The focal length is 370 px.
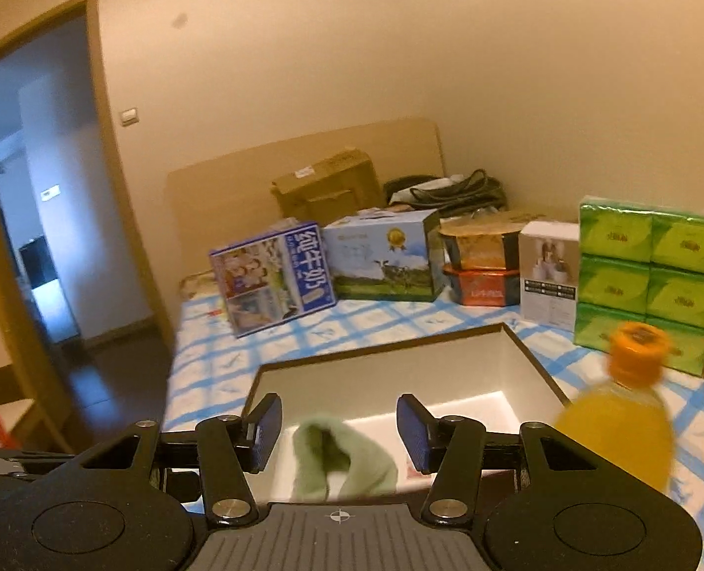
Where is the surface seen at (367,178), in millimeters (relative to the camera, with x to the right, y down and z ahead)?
(65, -454, 1528)

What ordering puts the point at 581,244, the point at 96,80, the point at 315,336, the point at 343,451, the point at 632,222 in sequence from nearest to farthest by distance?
1. the point at 343,451
2. the point at 632,222
3. the point at 581,244
4. the point at 315,336
5. the point at 96,80

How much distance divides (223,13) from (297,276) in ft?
4.793

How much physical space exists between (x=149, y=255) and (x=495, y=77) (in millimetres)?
1714

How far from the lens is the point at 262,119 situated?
155.3 cm

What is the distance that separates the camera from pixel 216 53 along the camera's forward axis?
1408mm

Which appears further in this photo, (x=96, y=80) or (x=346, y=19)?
(x=346, y=19)

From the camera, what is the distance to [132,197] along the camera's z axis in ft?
4.773

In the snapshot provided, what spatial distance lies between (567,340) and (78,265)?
3047mm

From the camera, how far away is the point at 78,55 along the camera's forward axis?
1836 mm

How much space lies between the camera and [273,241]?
0.879 m

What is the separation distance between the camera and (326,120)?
1.646 meters

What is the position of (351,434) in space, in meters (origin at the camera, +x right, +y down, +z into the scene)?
(0.000, 0.167, 0.392)

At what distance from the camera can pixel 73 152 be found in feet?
6.792

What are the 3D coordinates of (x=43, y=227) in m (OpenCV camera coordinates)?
(-2.403, -0.517, 2.137)

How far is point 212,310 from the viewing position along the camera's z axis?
1.121 m

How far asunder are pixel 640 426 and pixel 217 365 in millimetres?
781

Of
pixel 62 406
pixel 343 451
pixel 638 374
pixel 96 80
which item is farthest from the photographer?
pixel 62 406

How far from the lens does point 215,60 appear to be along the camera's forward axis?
141.6 cm

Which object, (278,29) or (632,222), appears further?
(278,29)

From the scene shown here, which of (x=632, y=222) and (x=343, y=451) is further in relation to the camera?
(x=632, y=222)

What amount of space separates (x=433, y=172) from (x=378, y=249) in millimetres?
1144

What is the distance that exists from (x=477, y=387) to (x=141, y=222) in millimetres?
1584
